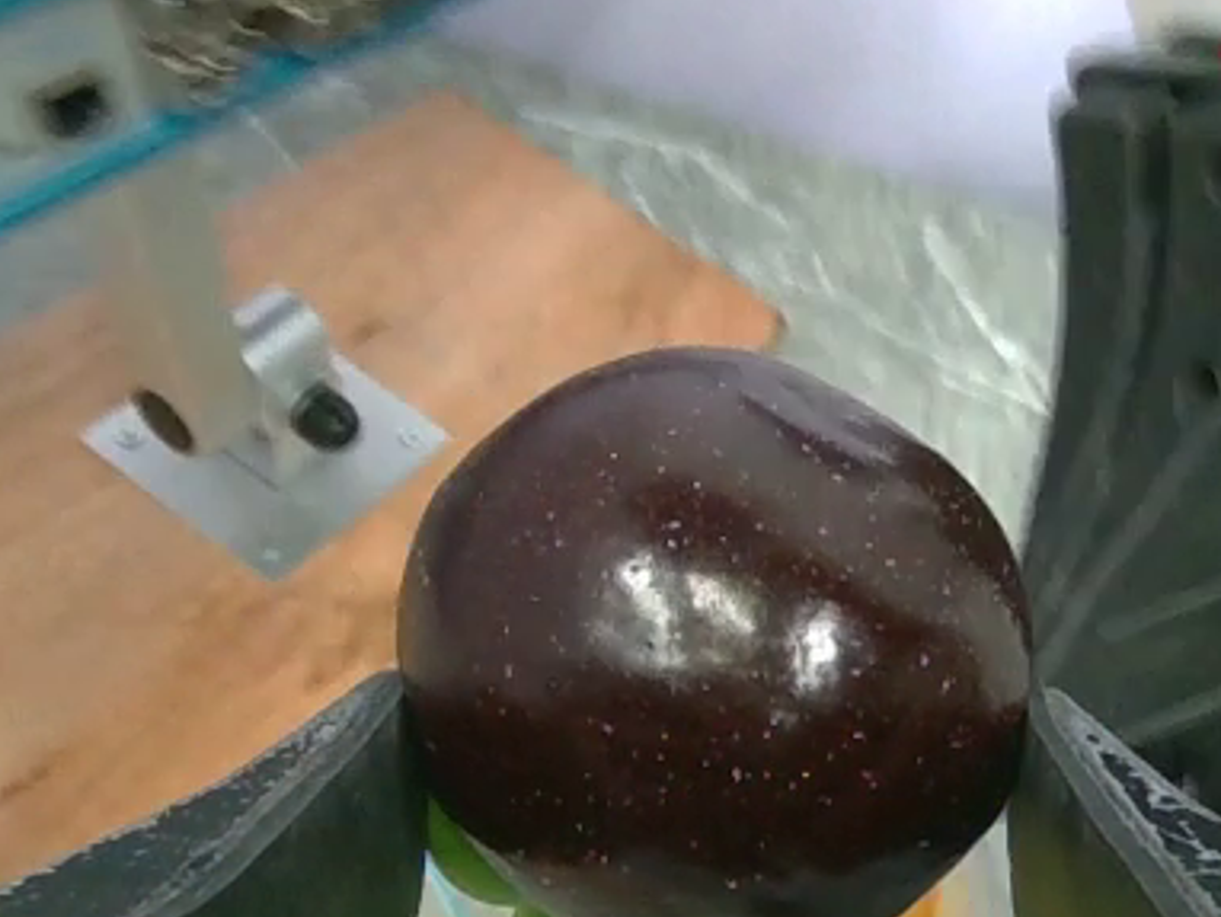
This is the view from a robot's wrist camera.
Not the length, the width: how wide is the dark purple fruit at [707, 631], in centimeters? 5.6
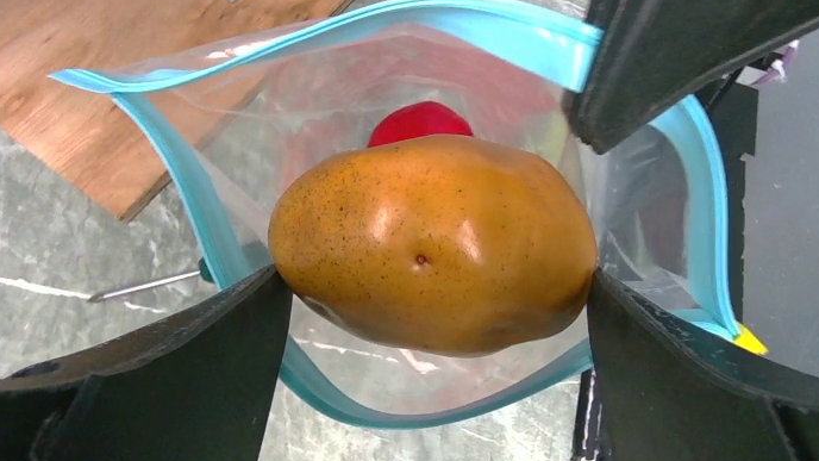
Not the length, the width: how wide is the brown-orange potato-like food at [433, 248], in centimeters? 5.5
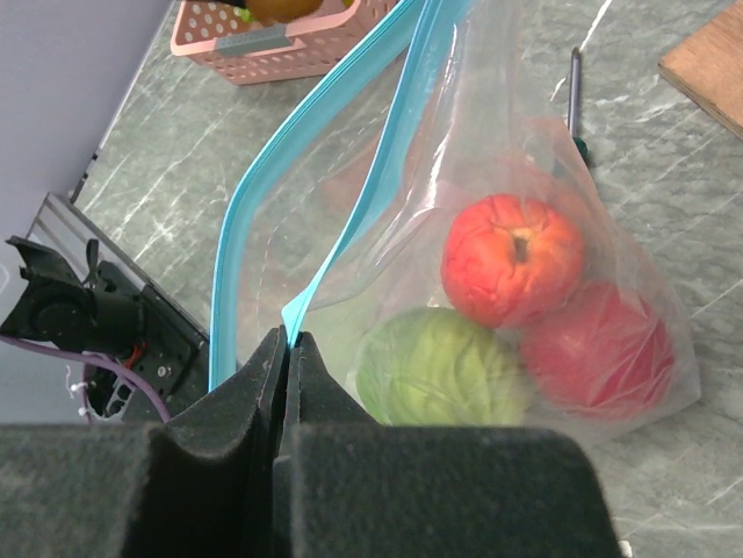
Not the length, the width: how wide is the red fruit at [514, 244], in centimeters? 6.4
